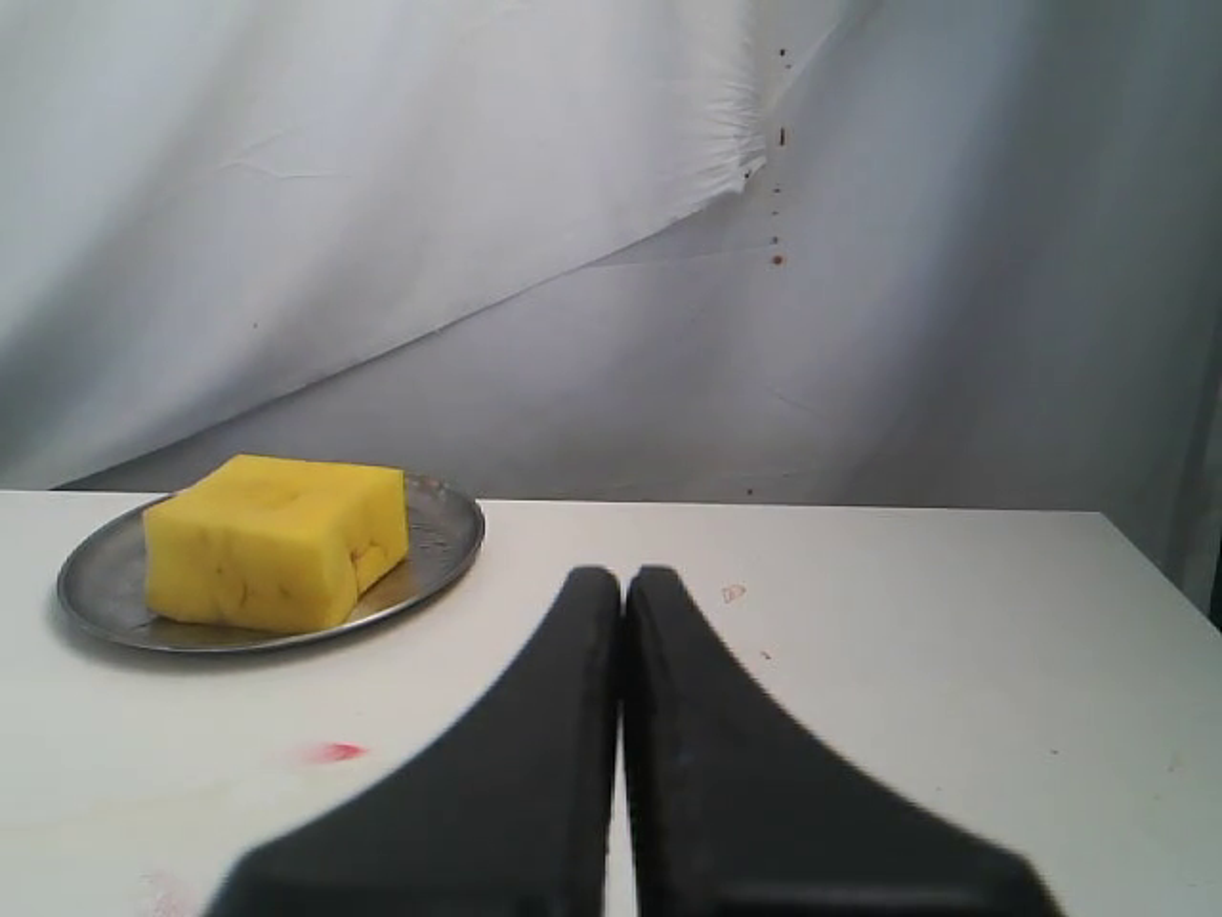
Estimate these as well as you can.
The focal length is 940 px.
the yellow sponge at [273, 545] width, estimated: 6.0 in
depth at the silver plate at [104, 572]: 24.1 in
